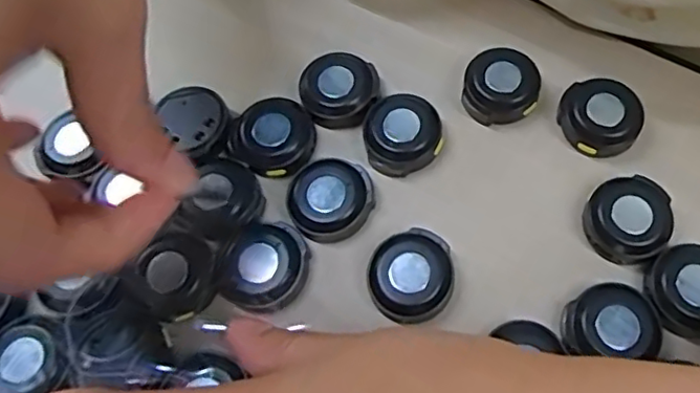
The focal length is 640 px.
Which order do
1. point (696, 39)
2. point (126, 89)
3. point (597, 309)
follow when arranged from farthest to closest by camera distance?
1. point (696, 39)
2. point (597, 309)
3. point (126, 89)

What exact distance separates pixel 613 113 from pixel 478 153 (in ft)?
0.172

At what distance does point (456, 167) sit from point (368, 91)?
4.4cm

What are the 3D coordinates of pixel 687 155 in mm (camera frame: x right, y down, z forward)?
(126, -15, 223)

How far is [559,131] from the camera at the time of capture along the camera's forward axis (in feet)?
0.777

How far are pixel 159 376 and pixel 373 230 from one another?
0.274 ft

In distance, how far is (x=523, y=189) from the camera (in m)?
0.234

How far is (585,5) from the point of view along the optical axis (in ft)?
0.840

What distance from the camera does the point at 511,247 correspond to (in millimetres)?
227

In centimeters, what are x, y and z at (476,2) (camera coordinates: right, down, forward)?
(5.4, -8.3, 26.1)

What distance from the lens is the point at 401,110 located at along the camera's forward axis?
236mm

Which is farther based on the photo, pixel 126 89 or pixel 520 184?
pixel 520 184

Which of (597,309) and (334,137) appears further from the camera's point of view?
(334,137)

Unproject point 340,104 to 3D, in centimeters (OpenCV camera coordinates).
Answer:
(-0.3, -3.6, 24.5)

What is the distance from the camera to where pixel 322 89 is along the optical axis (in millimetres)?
246

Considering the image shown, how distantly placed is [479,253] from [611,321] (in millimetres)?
51

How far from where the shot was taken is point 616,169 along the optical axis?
0.738ft

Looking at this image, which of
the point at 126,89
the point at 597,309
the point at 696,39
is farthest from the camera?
the point at 696,39

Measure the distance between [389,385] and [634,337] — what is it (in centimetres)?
9.6

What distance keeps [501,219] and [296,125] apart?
8.4cm

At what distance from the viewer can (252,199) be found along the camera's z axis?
0.243m

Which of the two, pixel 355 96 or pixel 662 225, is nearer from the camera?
pixel 662 225

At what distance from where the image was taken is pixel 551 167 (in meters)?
0.234
